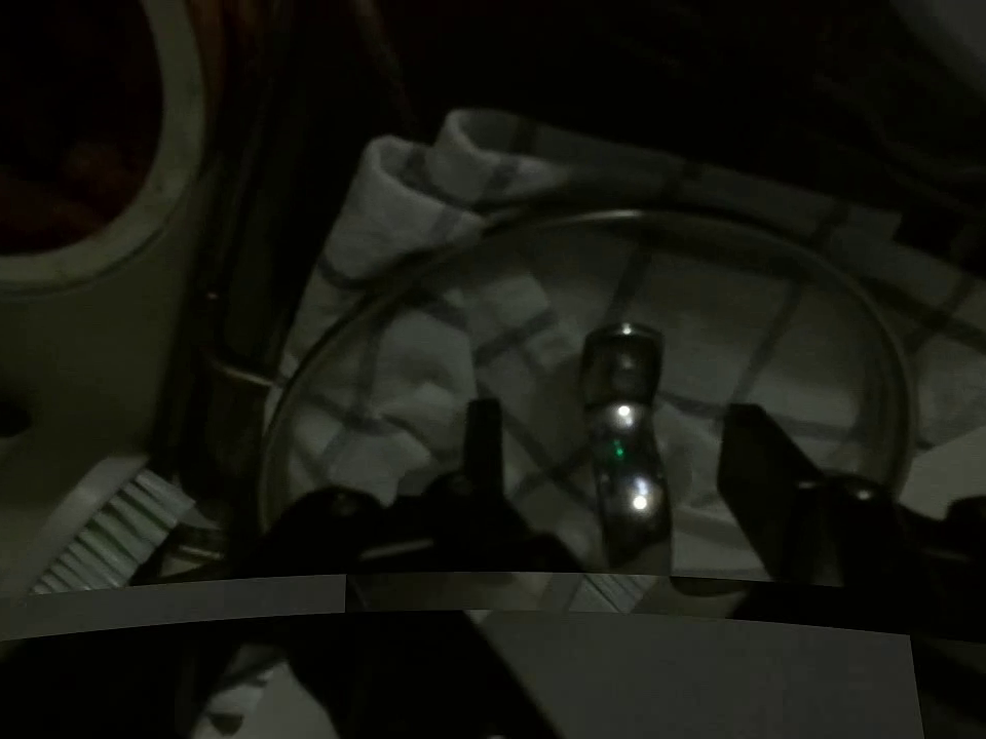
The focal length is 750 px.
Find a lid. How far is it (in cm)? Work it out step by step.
Location: (553, 390)
Opposite edges: (302, 363), (913, 410)
Size in the image = √((913 − 302)² + (410 − 363)²) = 613 px
True size ≈ 14.7 cm
Distance = focal length × true size / size in the image = 750 × 14.7 / 613 = 18.0 cm
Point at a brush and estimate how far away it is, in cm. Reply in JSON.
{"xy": [116, 535], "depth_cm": 21.3}
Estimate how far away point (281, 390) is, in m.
0.179
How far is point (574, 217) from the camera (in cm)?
15.1
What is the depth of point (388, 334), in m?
0.164
